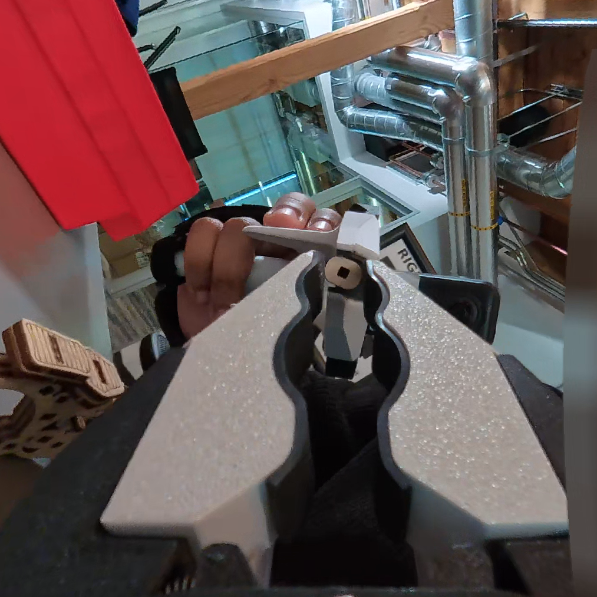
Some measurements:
1. Checking: how far is the small round wooden disc at (344, 273) from my camera right now in cm? Digits only.
15.3
2. Does the surface at (517, 42) appear closer to the camera than the surface at (343, 439) in this picture? Return a boolean.
False
3. Please tell me whether the surface at (215, 383) or the surface at (543, 330) is farther from the camera.
surface at (543, 330)
4. Where along the depth axis is the surface at (52, 508), counting from the camera in cm? Digits only.
7.0
5. Camera-wise, the surface at (392, 322) or the surface at (453, 168), which is closer?
surface at (392, 322)
